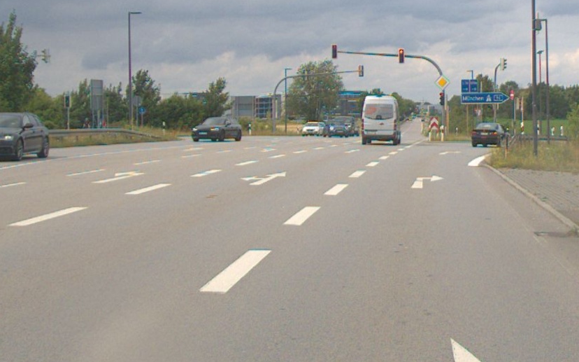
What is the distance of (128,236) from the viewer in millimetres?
15099

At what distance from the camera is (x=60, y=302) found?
9842mm

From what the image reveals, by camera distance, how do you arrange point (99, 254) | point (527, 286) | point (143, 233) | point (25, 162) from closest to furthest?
1. point (527, 286)
2. point (99, 254)
3. point (143, 233)
4. point (25, 162)

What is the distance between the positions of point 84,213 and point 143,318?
32.6ft

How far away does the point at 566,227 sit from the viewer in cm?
1589

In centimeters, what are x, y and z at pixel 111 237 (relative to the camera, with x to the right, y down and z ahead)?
(-226, 68, 1504)

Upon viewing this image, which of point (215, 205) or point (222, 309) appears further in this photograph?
point (215, 205)

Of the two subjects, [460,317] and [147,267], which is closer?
[460,317]

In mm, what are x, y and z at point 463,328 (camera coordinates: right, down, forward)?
(1318, 1062, 8535)

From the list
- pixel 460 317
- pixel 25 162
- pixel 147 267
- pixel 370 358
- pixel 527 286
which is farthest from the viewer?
pixel 25 162

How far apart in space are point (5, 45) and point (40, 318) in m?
52.9

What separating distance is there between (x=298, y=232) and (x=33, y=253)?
3.74 meters

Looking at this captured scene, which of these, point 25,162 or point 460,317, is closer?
point 460,317

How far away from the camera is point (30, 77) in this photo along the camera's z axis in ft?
203

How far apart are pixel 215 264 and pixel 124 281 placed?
1379mm

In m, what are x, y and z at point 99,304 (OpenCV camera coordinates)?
(-1.57, 0.98, 9.87)

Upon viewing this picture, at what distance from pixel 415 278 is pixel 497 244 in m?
3.38

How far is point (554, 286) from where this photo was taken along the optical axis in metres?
10.6

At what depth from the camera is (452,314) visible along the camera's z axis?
29.8ft

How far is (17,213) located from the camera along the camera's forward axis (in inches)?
740

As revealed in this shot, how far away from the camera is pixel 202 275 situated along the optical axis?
1151cm

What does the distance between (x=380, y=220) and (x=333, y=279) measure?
21.4 ft

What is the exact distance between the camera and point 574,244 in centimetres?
1429
